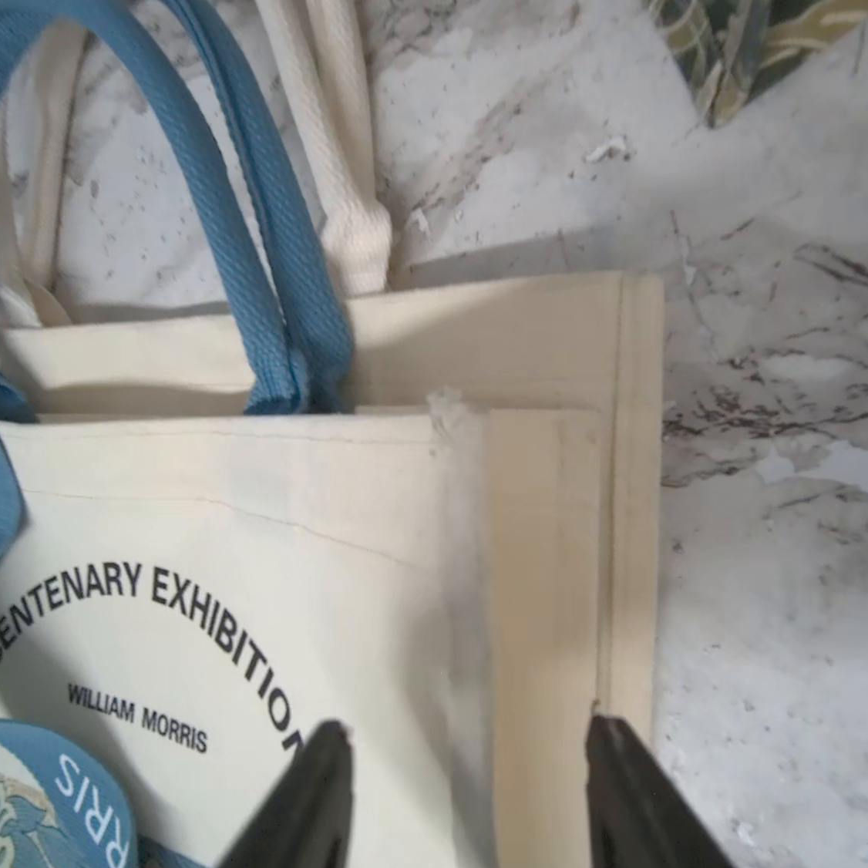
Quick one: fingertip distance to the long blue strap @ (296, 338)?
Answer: Around 112 millimetres, I'd say.
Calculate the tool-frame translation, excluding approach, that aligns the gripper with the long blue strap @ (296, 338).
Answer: Move 48 millimetres left and 50 millimetres up.
